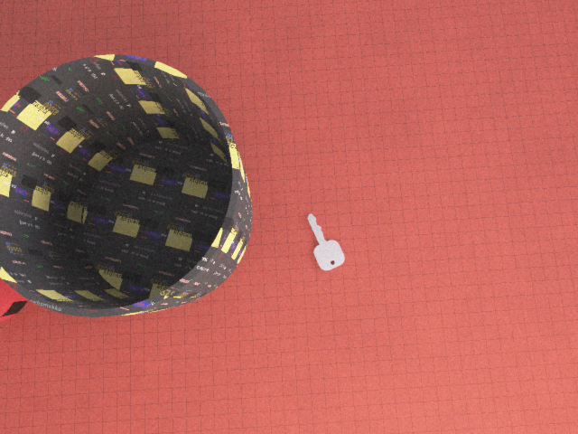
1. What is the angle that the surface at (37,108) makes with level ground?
around 90 deg
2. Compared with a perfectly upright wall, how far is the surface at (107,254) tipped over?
around 90 deg
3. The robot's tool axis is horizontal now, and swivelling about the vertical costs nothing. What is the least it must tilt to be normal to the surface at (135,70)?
around 0 deg
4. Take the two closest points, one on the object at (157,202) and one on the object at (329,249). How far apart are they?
around 5 cm
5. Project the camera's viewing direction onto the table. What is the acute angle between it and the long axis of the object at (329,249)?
around 20 deg
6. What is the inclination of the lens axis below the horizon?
around 80 deg
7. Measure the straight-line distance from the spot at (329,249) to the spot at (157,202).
around 17 cm
